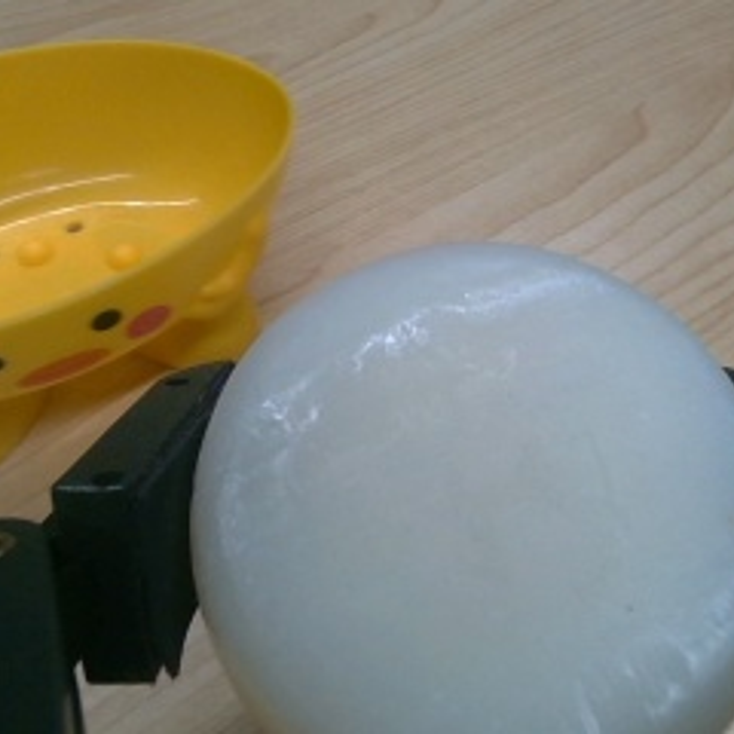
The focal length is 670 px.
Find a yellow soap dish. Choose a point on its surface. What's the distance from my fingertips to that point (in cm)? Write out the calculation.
Where the fingertips would meet: pixel (454, 411), depth: about 11.4 cm
Yellow soap dish: pixel (10, 230), depth: about 16.1 cm
Ahead = object depth - fingertip depth = 16.1 - 11.4 = 4.7 cm
Right of the fingertips: about -10.4 cm
Down from the fingertips: about -4.1 cm
Straight-line distance = sqrt(ahead^2 + right^2 + down^2) = sqrt(4.7^2 + (-10.4)^2 + (-4.1)^2) = 12.1 cm
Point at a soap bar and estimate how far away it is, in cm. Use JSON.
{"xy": [490, 496], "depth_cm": 6.8}
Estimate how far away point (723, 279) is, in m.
0.197
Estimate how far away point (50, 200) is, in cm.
16.4
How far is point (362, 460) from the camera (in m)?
0.070
